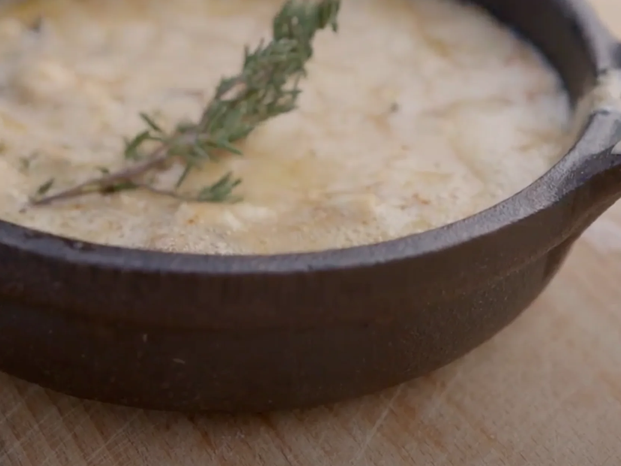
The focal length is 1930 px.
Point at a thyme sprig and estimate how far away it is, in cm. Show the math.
Position in the image: (222, 113)
Edges: (36, 205), (337, 16)
Apparent span = √((337 − 36)² + (205 − 16)²) = 355 px
Actual span ≈ 6.5 cm
Distance = focal length × actual span ÷ apparent span = 1930 × 6.5 ÷ 355 = 35.3 cm
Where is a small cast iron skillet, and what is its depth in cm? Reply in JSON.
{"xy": [200, 297], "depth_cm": 30.3}
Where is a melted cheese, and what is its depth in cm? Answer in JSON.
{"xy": [166, 52], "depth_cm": 38.8}
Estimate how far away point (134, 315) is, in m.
0.306
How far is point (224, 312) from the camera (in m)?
0.306
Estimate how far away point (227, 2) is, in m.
0.406
